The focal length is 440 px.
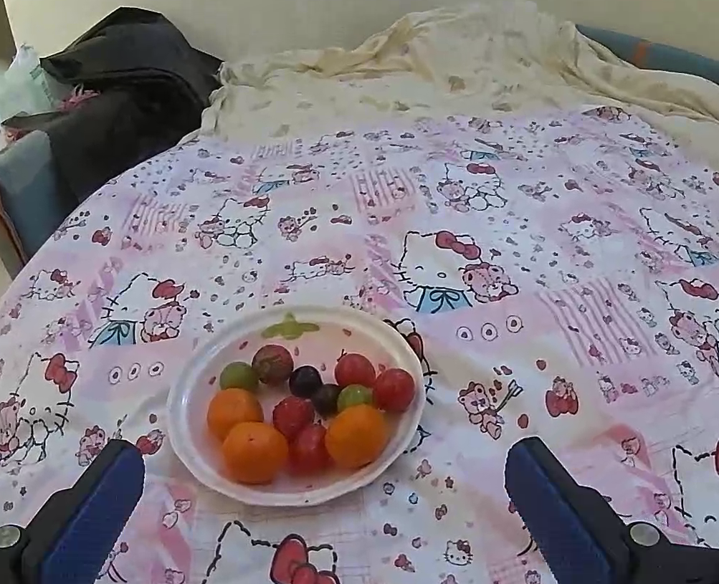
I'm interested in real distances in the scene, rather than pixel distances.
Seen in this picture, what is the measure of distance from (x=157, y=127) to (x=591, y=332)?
1.151 meters

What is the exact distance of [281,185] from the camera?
2.098ft

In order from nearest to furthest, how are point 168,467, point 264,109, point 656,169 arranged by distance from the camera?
point 168,467 < point 656,169 < point 264,109

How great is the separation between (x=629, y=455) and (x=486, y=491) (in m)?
0.111

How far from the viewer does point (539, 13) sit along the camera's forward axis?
1179mm

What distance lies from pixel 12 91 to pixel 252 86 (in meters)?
0.759

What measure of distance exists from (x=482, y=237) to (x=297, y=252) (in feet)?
0.699

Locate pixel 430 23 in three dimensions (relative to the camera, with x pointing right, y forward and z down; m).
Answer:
(0.248, 1.254, -0.885)

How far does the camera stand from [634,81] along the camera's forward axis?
82.2 centimetres

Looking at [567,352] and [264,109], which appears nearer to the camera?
[567,352]

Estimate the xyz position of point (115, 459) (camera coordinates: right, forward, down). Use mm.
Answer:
(-60, 92, 41)

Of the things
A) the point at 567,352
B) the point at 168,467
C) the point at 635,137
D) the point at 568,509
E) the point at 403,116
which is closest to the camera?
the point at 568,509

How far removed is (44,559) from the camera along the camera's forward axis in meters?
0.053

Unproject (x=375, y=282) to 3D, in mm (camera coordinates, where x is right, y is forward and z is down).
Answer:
(15, 417, -9)

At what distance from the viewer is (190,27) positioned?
1.310 meters

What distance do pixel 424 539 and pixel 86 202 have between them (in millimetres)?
600

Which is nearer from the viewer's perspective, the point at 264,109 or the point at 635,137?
the point at 635,137

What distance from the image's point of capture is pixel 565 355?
31.9 cm

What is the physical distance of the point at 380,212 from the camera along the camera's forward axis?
21.69 inches

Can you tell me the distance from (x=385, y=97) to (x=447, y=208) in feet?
2.134

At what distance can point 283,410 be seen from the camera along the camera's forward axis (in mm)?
309

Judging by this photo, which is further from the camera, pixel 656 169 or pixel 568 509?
pixel 656 169

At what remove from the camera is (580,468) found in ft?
0.841
